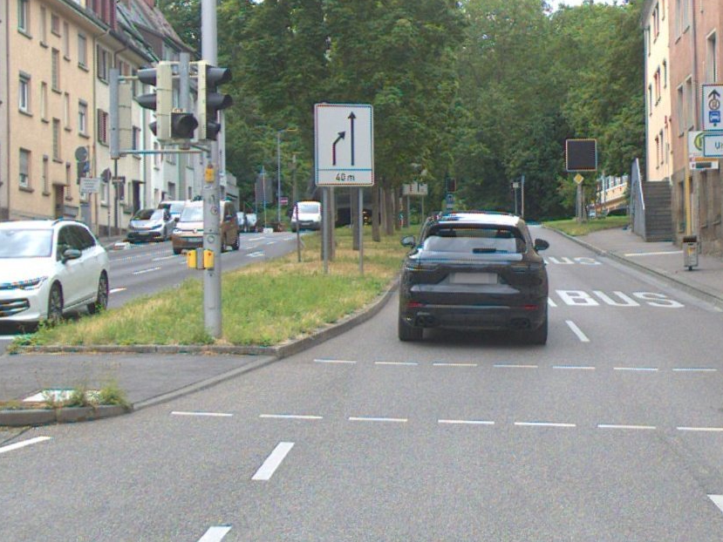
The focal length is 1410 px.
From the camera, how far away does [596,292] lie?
28.2 m

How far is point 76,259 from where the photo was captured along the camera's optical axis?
21163mm

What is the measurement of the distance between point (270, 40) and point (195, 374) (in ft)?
60.6

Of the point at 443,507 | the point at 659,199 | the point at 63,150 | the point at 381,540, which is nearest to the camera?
the point at 381,540

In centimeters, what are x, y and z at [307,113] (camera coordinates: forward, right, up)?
(3427, -130, 362)

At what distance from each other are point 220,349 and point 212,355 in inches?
17.2

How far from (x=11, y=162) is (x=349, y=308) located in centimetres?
3853

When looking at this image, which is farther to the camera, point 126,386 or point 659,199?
point 659,199

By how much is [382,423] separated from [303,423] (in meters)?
0.67

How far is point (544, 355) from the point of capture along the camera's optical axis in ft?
56.4

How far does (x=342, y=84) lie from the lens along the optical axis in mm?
31716

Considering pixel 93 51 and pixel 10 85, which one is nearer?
pixel 10 85

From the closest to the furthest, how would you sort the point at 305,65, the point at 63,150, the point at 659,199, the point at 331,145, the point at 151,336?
the point at 151,336 < the point at 331,145 < the point at 305,65 < the point at 659,199 < the point at 63,150

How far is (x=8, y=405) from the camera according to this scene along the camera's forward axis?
1178 cm

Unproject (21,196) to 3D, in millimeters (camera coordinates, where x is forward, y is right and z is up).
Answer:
(58067, -13581, 2853)

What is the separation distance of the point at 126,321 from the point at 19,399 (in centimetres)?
653

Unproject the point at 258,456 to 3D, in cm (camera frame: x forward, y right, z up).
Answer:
(1025, -73, -127)

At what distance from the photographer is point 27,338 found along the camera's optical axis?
16881 millimetres

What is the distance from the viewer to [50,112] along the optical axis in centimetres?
6209

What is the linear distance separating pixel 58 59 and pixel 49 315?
46165mm

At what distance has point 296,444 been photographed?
1077cm

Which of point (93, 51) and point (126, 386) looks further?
point (93, 51)

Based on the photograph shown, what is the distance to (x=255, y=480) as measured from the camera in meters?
9.42
